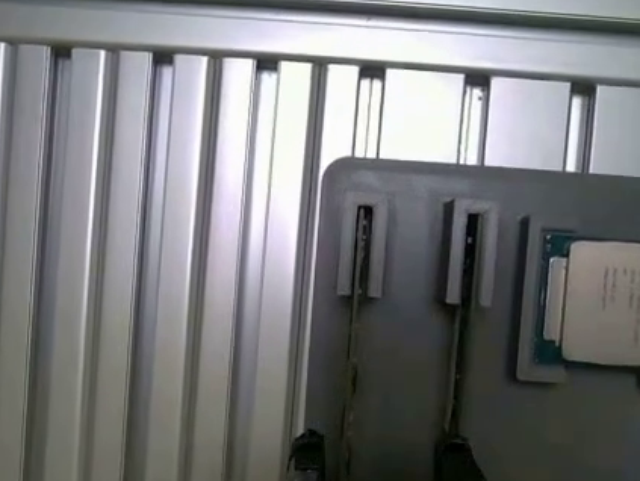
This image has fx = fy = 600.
| the grey holder located at (x=605, y=439) distance from viewpoint (cm) | 21 |
| depth to pixel (x=428, y=274) (cm) | 21 |
| camera-to-pixel (x=639, y=195) distance (cm) | 21 |
| pixel (x=70, y=342) distance from lens (cm) | 23 |
| pixel (x=259, y=126) observed depth (cm) | 23 |
